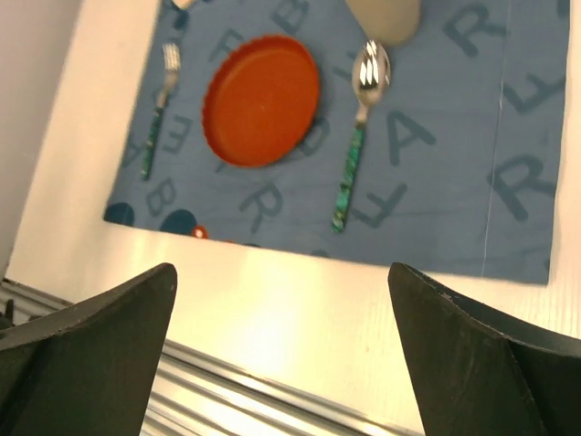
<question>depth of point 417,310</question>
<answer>12.0cm</answer>
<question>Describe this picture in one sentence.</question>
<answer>A gripper's two dark fingers are above a pale table where a reddish-brown plate, a fork and a spoon with green handles, and part of a beige object sit on a blue lettered cloth.</answer>
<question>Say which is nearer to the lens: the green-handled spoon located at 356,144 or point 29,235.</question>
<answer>the green-handled spoon located at 356,144</answer>
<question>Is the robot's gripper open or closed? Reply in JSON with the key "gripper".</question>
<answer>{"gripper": "open"}</answer>
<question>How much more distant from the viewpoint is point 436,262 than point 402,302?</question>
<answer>20.8cm</answer>
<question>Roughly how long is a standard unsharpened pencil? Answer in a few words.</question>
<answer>About 19 centimetres</answer>
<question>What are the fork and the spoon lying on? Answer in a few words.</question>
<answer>A dark blue cloth with letters</answer>
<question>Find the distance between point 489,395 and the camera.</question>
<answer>7.7cm</answer>
